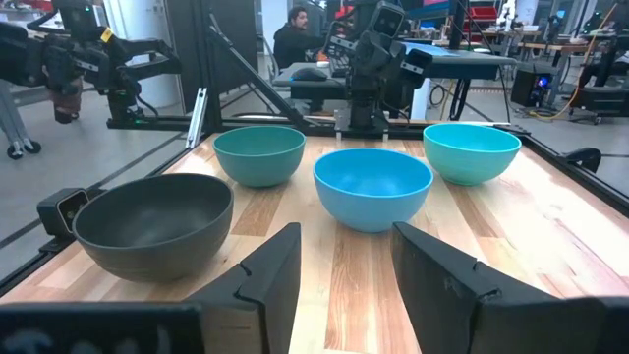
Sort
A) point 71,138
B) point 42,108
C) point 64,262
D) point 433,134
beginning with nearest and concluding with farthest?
point 64,262
point 433,134
point 71,138
point 42,108

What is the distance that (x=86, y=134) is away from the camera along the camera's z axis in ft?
11.067

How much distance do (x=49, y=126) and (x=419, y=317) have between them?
459.9 centimetres

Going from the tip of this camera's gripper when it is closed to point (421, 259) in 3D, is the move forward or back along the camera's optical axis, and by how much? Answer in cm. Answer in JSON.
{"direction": "back", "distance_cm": 2.2}

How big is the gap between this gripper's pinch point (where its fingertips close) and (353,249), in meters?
0.280

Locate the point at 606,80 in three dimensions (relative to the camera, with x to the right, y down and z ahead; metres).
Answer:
(4.166, -1.409, 4.510)

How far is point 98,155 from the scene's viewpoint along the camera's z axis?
2.861 meters

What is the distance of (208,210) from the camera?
1.243ft

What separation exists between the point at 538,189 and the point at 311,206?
0.377 meters

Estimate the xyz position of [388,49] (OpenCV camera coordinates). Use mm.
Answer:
(123, -217, 534)

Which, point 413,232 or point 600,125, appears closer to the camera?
point 413,232

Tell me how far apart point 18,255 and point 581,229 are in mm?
2252

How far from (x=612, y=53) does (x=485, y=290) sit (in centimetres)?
614.5

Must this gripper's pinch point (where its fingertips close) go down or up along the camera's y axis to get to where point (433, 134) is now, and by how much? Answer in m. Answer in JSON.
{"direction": "up", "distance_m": 0.099}

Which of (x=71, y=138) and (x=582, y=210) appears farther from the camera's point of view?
(x=71, y=138)

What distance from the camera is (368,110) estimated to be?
2.394ft

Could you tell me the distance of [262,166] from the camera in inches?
18.26

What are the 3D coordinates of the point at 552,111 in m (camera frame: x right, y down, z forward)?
(3.417, -0.966, 4.538)

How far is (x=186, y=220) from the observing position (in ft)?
1.252

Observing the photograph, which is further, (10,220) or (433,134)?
(10,220)

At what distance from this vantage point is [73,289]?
319 millimetres

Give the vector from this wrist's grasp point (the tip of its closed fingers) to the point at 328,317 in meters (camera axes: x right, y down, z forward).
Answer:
(0.002, 0.109, 0.182)

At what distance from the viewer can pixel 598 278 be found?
0.336 m

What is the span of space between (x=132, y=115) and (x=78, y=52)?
0.170 meters

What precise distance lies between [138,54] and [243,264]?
832mm

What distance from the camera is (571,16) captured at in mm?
4656

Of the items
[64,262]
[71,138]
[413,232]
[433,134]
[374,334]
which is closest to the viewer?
[413,232]
